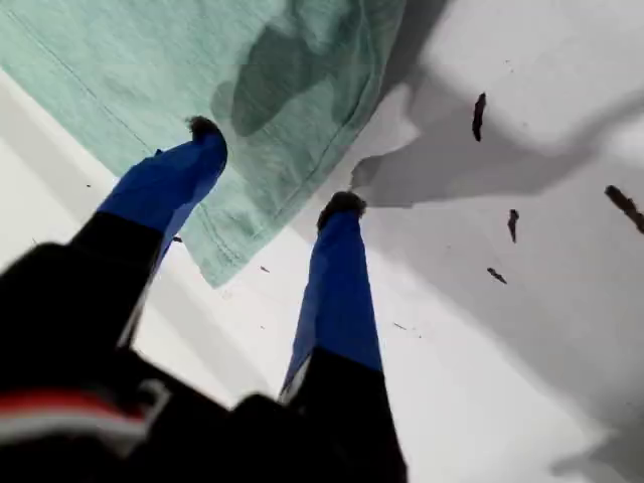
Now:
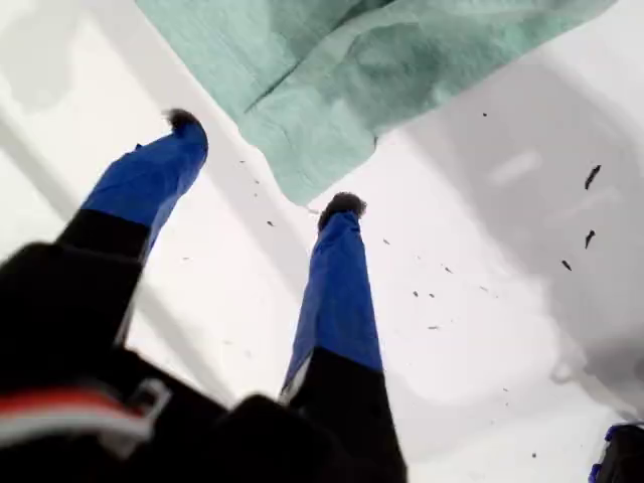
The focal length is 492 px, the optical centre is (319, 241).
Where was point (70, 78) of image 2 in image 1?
out of view
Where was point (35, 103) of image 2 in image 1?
out of view
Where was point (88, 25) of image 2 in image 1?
out of view
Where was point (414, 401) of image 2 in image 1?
out of view
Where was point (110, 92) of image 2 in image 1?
out of view
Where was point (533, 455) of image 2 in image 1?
out of view
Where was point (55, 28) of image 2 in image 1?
out of view
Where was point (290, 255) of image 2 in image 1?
[171, 305]
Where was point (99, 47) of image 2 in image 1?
out of view
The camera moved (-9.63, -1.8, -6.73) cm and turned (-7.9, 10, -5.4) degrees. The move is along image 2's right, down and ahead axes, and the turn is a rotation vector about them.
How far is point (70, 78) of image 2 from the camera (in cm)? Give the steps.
In image 1: out of view, so can't triangulate
Estimated depth ≈ 27.8 cm
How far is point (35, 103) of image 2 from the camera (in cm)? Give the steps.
In image 1: out of view, so can't triangulate
Estimated depth ≈ 30.1 cm
